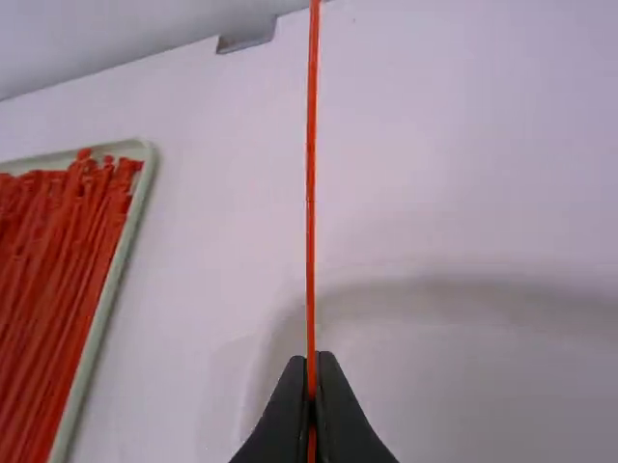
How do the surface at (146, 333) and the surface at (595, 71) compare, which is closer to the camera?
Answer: the surface at (595, 71)
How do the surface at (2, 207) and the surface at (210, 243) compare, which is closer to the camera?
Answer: the surface at (210, 243)
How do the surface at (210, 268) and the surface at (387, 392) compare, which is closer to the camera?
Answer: the surface at (387, 392)
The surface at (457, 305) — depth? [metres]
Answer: 0.19 m
